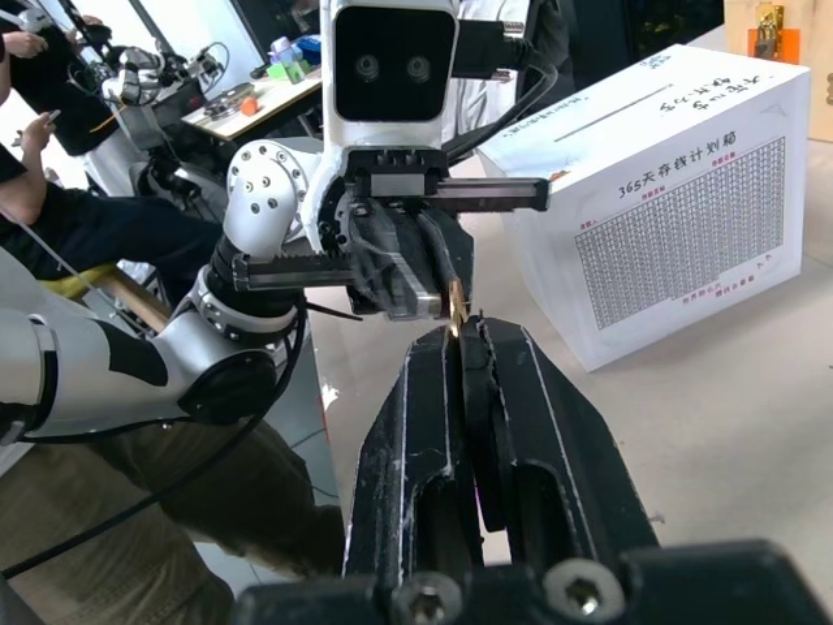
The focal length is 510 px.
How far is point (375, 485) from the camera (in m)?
0.063
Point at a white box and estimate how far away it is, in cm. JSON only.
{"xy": [674, 162], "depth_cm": 28.1}
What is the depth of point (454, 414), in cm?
7.0
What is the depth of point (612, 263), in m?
0.308
